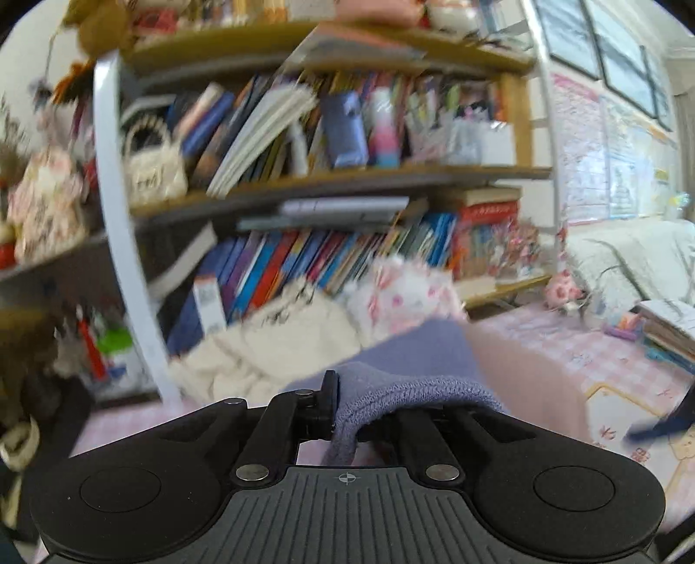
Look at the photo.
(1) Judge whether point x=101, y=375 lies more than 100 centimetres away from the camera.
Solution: No
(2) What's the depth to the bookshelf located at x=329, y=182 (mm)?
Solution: ~518 millimetres
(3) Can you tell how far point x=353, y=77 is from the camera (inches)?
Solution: ~20.6 inches
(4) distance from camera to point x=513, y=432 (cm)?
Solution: ~7.3 centimetres
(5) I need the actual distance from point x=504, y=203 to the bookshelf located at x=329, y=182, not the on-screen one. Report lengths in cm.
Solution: ~47.9 centimetres
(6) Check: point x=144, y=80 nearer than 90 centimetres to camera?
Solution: Yes
